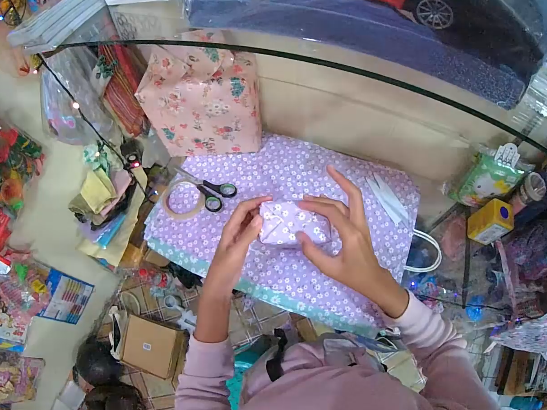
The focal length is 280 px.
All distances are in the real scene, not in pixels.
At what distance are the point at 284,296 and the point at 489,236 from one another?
44.8 cm

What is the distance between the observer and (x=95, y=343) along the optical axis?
3.585 feet

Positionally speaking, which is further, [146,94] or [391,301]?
[146,94]

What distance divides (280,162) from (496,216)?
0.47 m

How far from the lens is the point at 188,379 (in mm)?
368

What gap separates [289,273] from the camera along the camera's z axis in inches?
19.17

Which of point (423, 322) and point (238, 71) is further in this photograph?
point (238, 71)

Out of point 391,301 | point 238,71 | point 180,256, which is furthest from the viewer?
point 180,256

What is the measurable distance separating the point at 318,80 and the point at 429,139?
24.0 cm

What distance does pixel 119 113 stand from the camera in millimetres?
567

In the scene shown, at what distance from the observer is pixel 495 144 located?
37.0cm

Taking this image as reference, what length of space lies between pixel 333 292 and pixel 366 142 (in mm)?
312

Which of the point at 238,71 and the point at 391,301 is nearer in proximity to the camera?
the point at 391,301

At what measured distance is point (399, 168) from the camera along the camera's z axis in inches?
22.18

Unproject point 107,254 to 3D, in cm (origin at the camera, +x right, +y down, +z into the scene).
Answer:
(-62.0, 19.6, 90.0)

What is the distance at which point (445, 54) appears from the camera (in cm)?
11.9

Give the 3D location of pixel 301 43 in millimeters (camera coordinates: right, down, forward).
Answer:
(17, -94, 142)

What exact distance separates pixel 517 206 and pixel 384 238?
0.31 meters

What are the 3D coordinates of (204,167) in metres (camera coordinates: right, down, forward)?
(-0.150, -0.081, 0.594)

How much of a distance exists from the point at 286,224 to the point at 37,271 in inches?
39.22

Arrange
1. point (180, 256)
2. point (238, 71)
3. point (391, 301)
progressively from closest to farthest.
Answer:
point (391, 301), point (238, 71), point (180, 256)

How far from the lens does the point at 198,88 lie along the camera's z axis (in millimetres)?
416

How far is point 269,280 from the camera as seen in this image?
0.48 m
